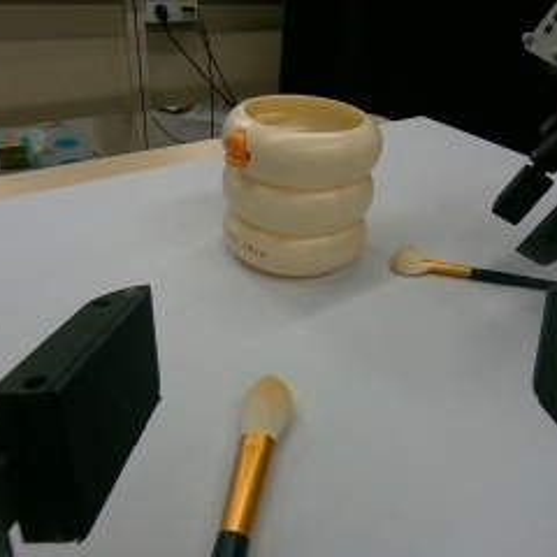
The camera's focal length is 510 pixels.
<question>Give your best guess for how wide the cream ribbed holder @ (300, 140) is. Report lengths in centimeters. Leave out the unit.</question>
<answer>9.6</answer>
